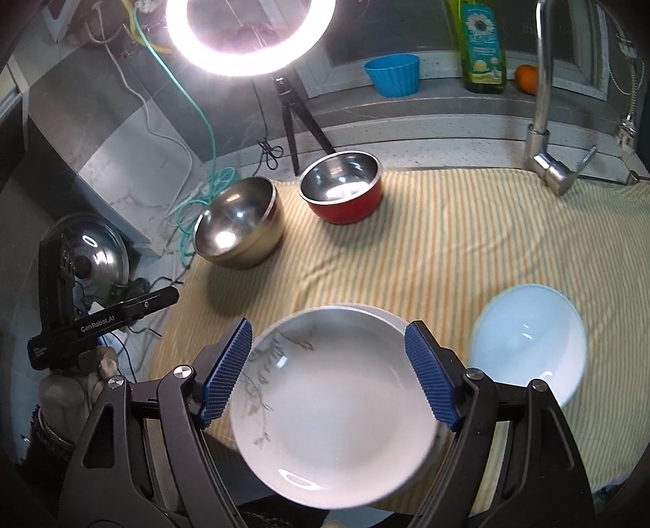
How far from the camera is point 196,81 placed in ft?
1.359

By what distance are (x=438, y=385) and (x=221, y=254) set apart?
10.68 inches

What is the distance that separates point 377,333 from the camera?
0.200m

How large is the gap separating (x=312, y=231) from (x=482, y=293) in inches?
9.07

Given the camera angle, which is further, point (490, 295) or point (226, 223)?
point (226, 223)

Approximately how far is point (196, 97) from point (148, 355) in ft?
1.937

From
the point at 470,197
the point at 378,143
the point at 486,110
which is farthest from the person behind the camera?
the point at 378,143

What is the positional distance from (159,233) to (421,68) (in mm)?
735

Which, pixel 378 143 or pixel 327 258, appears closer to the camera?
pixel 327 258

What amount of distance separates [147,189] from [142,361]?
0.417 metres

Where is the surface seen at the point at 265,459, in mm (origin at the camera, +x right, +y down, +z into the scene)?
(-54, 178, 164)

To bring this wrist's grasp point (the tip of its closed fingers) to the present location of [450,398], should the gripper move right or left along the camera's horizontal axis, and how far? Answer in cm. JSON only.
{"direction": "right", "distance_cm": 3.9}

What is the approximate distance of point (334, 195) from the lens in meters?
0.347

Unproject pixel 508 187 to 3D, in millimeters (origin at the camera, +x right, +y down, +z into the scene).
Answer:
(246, -95, 265)

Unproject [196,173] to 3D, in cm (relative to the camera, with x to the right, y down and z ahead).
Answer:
(-38.2, -25.1, 64.4)

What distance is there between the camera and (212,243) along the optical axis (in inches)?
13.82

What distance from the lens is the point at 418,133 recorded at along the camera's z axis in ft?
1.376

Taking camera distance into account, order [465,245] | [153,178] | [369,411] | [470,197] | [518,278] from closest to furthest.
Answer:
[369,411] < [518,278] < [465,245] < [470,197] < [153,178]

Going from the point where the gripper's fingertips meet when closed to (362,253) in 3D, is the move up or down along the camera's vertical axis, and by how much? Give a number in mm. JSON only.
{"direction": "up", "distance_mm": 42}

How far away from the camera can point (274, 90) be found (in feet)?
1.384

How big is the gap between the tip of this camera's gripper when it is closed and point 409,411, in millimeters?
113

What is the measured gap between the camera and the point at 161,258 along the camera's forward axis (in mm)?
545

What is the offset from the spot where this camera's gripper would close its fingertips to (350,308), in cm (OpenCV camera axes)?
(1.9, 0.6, 7.9)

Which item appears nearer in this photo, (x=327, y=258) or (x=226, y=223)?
(x=327, y=258)

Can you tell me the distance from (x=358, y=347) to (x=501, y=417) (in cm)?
16.8

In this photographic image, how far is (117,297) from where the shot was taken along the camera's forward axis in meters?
0.493

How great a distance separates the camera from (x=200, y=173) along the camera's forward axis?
0.653 metres
